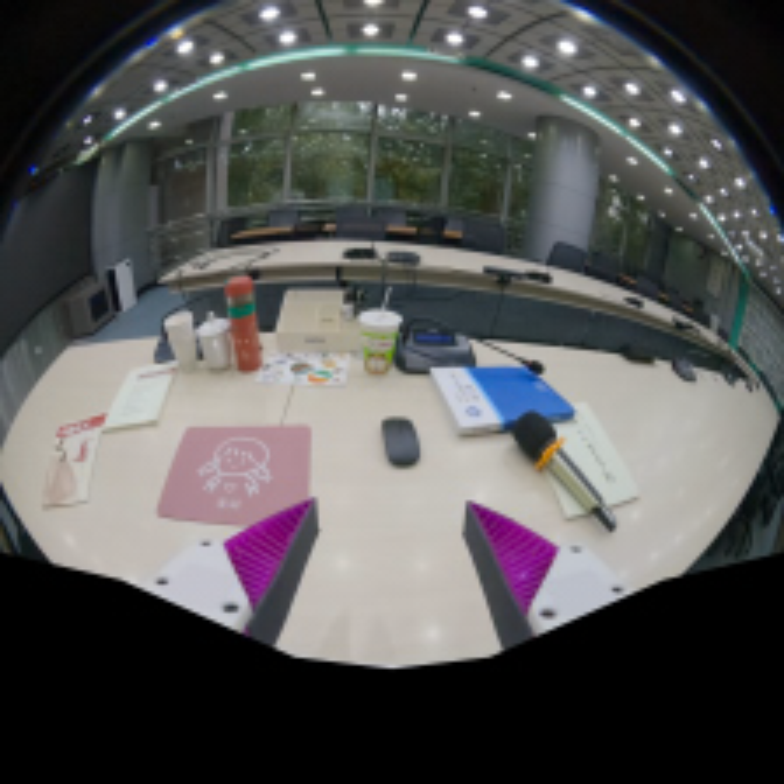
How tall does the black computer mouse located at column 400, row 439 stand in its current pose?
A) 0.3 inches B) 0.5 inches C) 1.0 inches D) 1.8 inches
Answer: C
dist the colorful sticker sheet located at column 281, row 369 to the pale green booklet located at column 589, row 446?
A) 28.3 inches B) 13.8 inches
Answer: A
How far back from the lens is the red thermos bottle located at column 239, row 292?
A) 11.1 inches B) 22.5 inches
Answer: B
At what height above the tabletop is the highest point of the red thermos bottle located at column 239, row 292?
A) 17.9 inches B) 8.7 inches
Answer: B
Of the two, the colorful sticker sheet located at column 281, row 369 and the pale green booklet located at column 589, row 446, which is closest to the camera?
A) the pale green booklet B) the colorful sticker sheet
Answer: A
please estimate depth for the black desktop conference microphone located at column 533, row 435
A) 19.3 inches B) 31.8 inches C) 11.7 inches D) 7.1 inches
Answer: A
